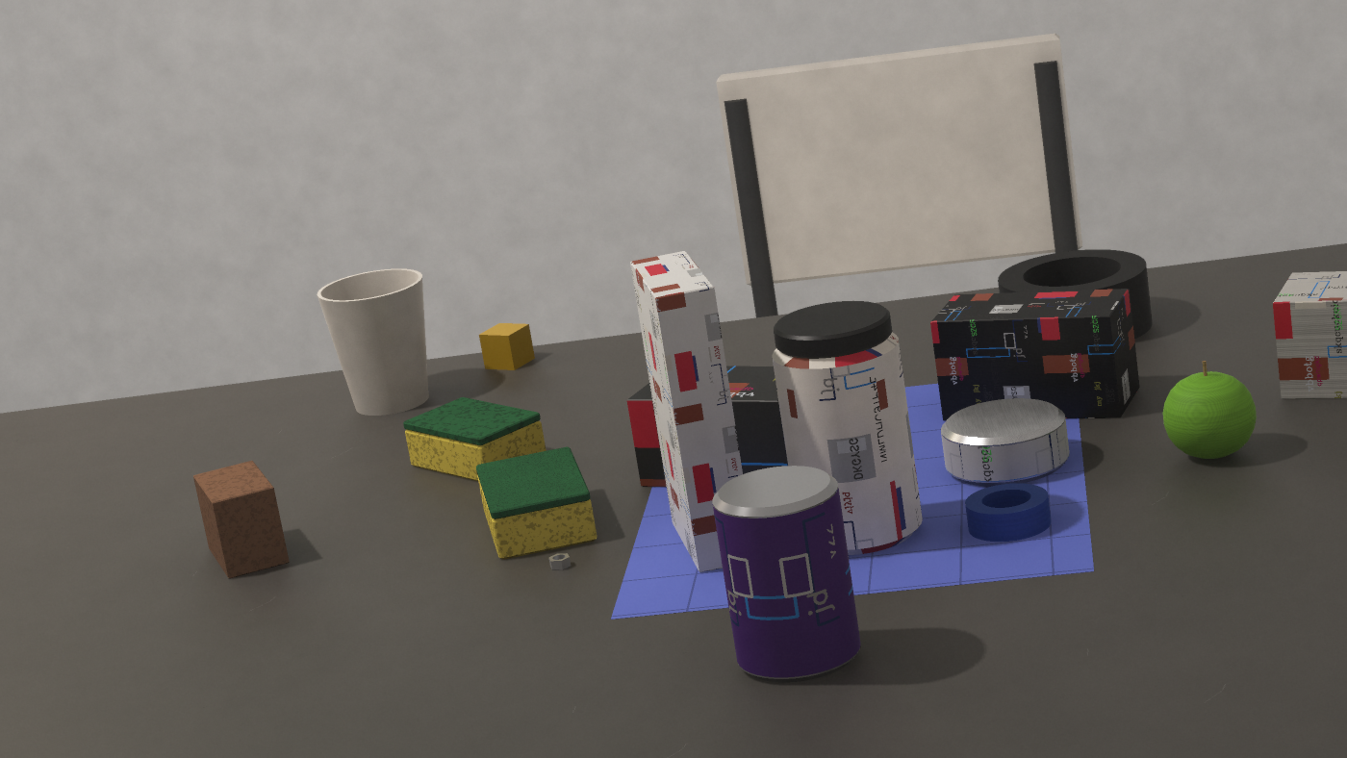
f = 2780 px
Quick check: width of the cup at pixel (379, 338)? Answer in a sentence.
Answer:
From the image, the width of the cup at pixel (379, 338) is estimated at 0.07 m.
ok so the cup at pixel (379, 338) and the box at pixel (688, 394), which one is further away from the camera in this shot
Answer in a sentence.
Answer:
Of the two, the cup at pixel (379, 338) and the box at pixel (688, 394), the farther is the cup.
